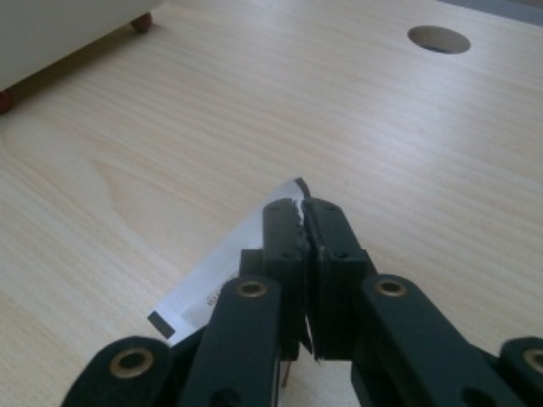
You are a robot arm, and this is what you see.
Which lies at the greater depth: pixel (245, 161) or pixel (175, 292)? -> pixel (245, 161)
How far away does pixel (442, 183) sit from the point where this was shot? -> 19.2 centimetres
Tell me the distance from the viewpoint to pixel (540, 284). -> 15.7 centimetres
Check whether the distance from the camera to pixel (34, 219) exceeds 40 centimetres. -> no
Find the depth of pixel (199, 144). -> 20.0 centimetres
